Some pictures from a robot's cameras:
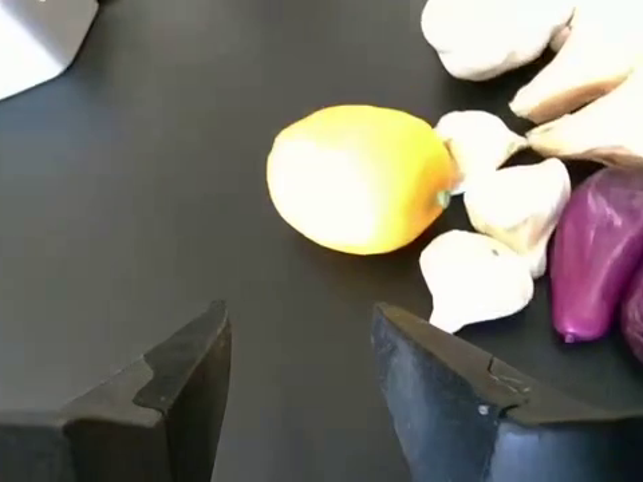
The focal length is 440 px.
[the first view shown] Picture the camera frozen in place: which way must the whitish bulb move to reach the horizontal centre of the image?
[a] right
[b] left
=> b
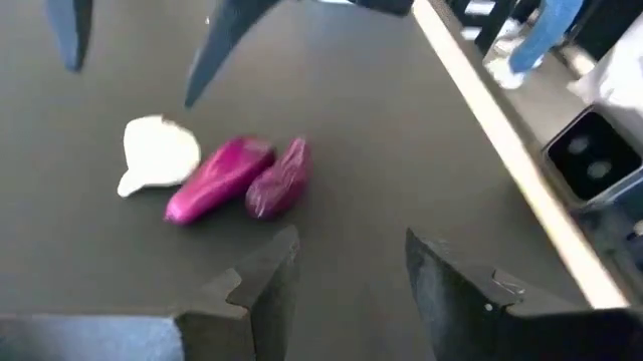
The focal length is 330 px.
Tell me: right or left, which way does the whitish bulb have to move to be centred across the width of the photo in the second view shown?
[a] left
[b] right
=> b
